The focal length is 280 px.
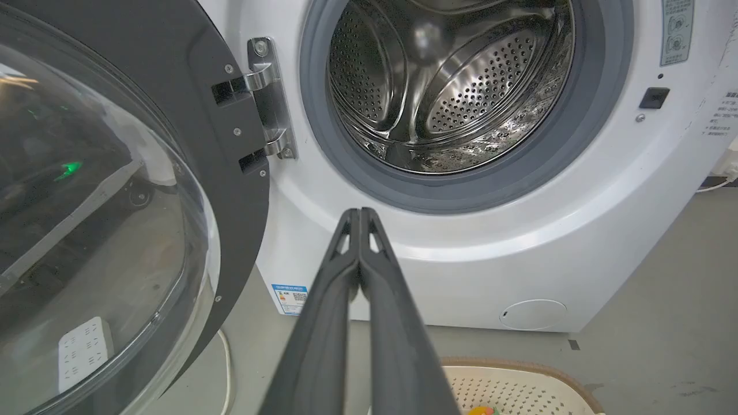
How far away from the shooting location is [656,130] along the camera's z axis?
0.294 m

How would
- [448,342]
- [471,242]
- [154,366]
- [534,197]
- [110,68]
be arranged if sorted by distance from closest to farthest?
[110,68] < [154,366] < [534,197] < [471,242] < [448,342]

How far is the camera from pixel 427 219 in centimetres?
41.8

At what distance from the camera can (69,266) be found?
0.233 meters

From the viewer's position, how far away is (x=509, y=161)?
0.403m

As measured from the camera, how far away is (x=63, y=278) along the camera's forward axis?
233 millimetres

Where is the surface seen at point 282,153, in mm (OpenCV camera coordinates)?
(-108, -63, 369)

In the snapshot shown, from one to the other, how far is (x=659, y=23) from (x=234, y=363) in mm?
805

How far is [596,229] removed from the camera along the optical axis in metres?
0.366

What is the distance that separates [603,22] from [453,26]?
39.4 cm

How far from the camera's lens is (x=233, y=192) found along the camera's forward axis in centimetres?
29.8

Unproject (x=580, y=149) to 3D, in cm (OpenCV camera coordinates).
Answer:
(25.5, -6.1, 32.2)

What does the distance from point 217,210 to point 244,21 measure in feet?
0.639

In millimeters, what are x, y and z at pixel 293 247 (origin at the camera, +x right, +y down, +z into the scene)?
(-116, 76, 462)

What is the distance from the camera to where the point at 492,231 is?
41.6 cm

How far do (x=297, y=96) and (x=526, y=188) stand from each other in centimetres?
31.0

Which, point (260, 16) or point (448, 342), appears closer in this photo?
point (260, 16)

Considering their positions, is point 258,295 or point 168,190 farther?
point 258,295

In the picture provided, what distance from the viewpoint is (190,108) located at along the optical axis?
23.7cm

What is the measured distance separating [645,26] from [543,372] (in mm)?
425

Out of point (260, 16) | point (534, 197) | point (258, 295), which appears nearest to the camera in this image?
point (260, 16)

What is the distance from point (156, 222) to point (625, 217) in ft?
1.765

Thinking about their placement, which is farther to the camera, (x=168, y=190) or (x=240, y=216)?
(x=240, y=216)
